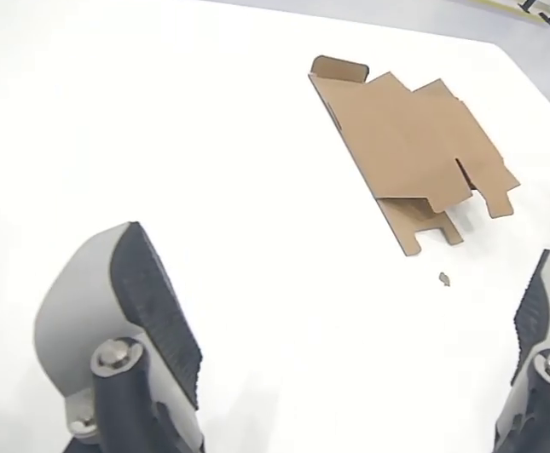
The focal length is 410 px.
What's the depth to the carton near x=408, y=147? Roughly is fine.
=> 36 cm.
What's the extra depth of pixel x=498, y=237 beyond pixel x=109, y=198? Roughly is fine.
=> 14 cm.
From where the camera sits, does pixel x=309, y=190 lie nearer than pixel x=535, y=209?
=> Yes.
